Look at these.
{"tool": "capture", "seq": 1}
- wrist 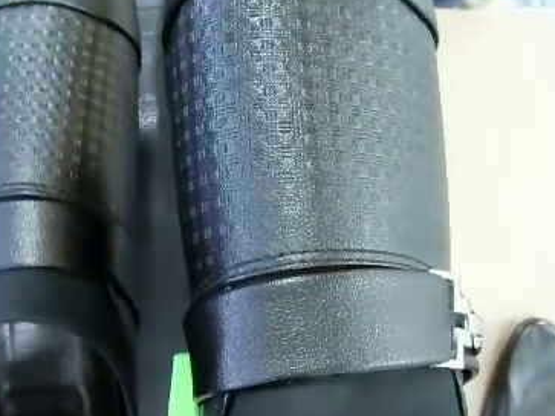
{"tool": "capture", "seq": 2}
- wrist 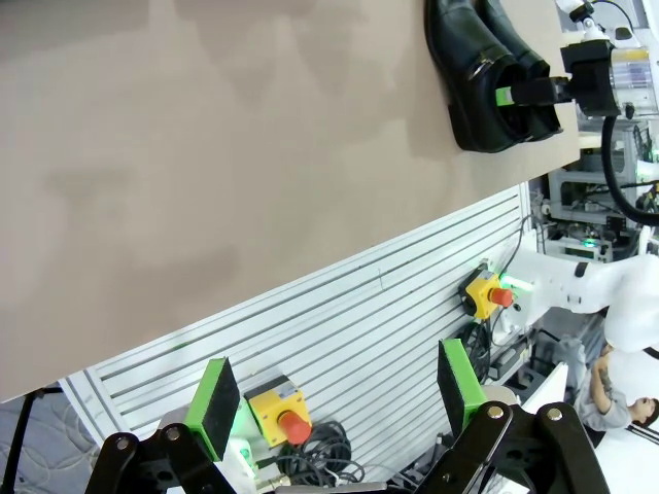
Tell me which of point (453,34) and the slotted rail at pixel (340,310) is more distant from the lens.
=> the slotted rail at pixel (340,310)
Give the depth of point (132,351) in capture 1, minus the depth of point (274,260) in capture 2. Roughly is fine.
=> -0.21m
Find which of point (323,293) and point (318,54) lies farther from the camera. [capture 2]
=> point (323,293)
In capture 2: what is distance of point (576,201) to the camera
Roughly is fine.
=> approximately 2.30m
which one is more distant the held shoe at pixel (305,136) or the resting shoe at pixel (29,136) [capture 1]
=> the resting shoe
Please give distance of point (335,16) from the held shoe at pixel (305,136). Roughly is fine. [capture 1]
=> approximately 0.03m
